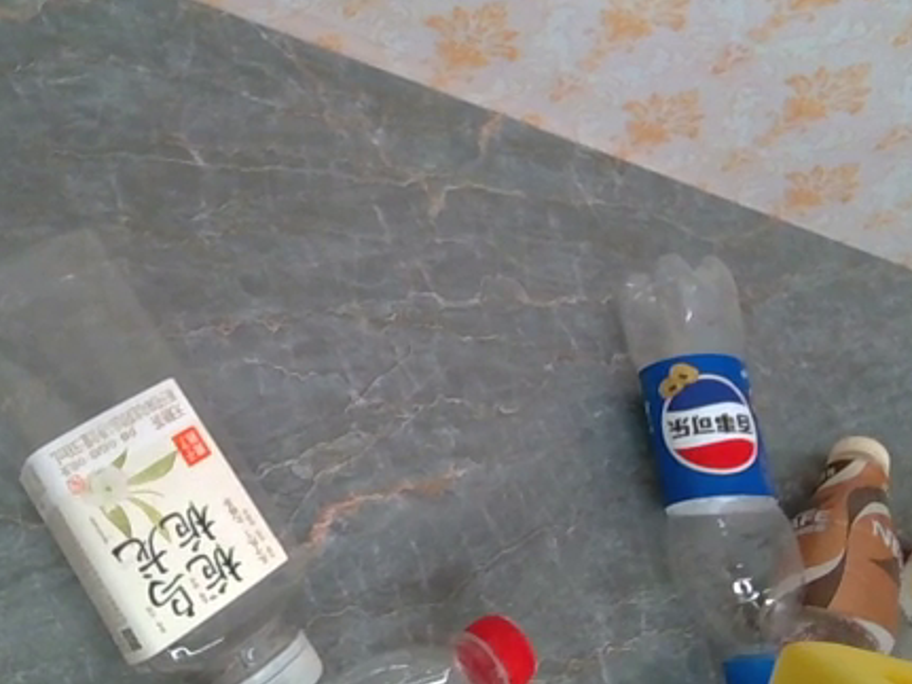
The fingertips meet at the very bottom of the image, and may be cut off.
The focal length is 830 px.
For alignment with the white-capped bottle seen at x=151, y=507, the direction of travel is left.
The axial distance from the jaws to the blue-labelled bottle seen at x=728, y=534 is 26 cm.
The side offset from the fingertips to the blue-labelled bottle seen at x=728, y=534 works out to 18 cm right.
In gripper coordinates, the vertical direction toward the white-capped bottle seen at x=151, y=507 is down.
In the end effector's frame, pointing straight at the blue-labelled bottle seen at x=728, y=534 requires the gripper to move down.
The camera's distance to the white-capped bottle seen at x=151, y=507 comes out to 29 cm.
